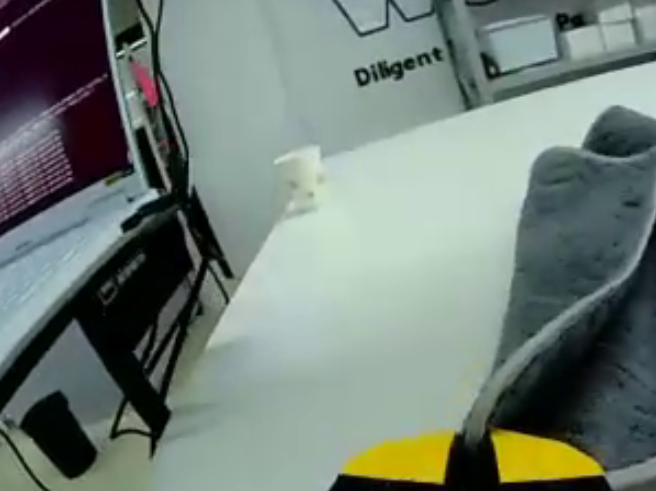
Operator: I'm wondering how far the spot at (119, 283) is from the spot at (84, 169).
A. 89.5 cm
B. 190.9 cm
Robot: B
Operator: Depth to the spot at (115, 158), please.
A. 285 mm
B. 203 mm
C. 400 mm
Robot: A
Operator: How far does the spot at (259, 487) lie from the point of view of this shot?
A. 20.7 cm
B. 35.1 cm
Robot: A
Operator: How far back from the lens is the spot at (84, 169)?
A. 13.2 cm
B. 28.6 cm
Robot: B
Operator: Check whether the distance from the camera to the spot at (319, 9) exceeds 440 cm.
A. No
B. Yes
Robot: A
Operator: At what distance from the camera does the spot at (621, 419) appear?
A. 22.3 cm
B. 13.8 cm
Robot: B
